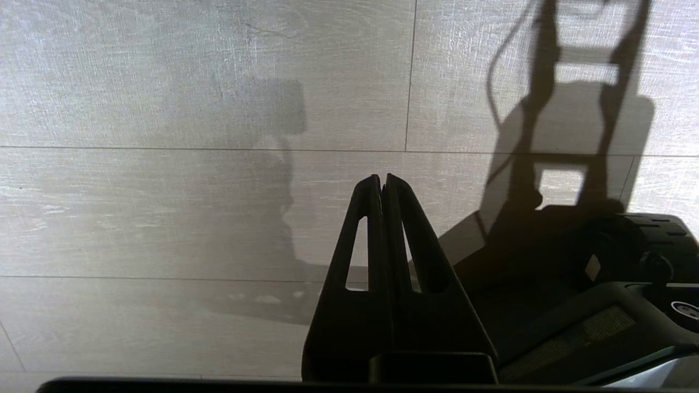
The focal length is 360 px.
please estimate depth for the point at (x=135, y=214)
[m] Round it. approximately 0.47 m
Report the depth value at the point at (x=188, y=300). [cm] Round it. approximately 53 cm
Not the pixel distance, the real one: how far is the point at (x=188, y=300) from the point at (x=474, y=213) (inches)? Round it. approximately 17 in
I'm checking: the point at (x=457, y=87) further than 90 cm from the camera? no
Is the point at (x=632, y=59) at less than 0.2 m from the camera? no
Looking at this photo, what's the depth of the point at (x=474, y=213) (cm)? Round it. approximately 46 cm
